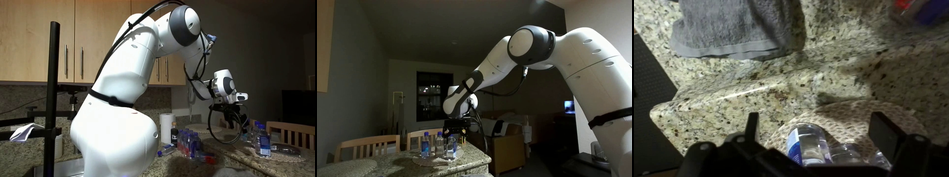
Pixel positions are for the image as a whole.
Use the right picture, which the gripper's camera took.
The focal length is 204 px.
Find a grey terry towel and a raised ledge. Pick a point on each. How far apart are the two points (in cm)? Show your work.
Grey terry towel: at (732, 31), depth: about 30.3 cm
Raised ledge: at (776, 97), depth: about 35.0 cm
Difference in the image plane: about 11.8 cm
Depth difference = 35.0 - 30.3 = 4.7 cm
Straight-line distance = sqrt(difference in the image plane^2 + depth difference^2) = sqrt(11.8^2 + 4.7^2) = 12.7 cm
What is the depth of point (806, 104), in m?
0.361
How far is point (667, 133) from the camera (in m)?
0.387
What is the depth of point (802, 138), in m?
0.352
